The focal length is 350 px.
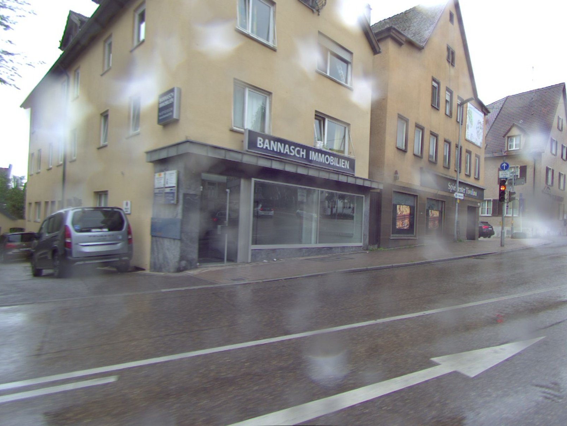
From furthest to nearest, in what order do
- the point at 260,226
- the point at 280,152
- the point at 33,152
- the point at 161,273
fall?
the point at 33,152
the point at 260,226
the point at 280,152
the point at 161,273

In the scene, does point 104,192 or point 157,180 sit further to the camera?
point 104,192

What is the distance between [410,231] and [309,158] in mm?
8919

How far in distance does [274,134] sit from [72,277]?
664 centimetres

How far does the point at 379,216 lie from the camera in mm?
15644

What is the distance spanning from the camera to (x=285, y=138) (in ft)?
36.2

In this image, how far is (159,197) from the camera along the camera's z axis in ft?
31.4

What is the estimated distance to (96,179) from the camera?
45.9 feet

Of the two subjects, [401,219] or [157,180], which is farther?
[401,219]

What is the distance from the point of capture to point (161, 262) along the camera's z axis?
953cm

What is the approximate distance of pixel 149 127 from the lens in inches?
415

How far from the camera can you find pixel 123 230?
10.1 metres

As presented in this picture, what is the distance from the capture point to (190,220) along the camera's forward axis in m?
9.23

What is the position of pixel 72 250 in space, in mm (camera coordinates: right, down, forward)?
(-5395, 928, 9271)

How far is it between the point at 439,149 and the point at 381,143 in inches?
240

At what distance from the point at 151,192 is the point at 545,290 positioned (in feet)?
32.0

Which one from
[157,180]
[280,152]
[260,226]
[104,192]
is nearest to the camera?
[157,180]

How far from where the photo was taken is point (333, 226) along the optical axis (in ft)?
51.1

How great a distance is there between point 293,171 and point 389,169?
20.8 ft

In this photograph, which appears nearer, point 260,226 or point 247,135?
point 247,135

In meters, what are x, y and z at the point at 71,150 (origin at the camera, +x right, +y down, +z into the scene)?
(-10.25, -2.90, 17.57)

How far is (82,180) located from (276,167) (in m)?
9.37

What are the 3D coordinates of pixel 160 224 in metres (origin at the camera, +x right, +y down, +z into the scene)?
(-3.41, 0.30, 9.94)
